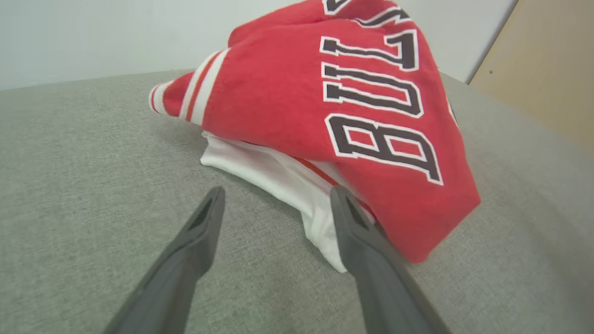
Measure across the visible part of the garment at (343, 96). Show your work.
Actual size ~ 19.4 cm
Edges: (232, 31), (470, 171)
Size in pixels = sqrt((470 - 232)**2 + (171 - 31)**2) = 276 px
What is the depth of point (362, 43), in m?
0.160
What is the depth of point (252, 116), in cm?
15.1
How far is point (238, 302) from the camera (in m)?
0.132
